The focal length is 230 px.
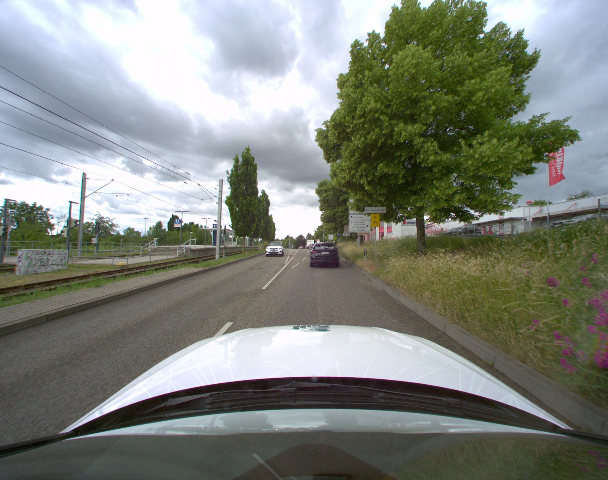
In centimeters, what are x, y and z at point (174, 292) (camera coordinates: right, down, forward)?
(-409, 162, 695)

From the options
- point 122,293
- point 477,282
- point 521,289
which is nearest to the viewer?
point 521,289

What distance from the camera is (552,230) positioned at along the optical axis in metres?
6.88

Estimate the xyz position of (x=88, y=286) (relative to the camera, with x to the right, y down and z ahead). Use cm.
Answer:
(-731, 158, 757)

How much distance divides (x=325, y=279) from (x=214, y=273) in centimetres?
561

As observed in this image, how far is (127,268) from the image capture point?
599 inches

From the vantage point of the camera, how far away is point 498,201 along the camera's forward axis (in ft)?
22.4

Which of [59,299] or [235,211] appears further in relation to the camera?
[235,211]

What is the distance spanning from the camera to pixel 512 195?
6506mm

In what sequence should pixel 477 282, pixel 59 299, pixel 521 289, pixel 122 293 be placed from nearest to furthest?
pixel 521 289 < pixel 477 282 < pixel 59 299 < pixel 122 293

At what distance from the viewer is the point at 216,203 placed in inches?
860

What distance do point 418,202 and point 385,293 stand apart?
12.9 ft

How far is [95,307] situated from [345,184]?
366 inches

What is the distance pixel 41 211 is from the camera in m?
59.0

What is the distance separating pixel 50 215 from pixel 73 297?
83233 millimetres

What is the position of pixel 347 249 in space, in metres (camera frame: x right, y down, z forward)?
(3.20, 0.87, 18.36)

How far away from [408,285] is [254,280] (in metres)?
5.68

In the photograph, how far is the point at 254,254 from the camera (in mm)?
25181

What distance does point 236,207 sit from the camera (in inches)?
981

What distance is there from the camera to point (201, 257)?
24924mm

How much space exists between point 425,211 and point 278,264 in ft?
31.1

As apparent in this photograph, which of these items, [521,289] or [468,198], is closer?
[521,289]

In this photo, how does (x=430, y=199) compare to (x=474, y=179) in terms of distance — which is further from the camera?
(x=430, y=199)
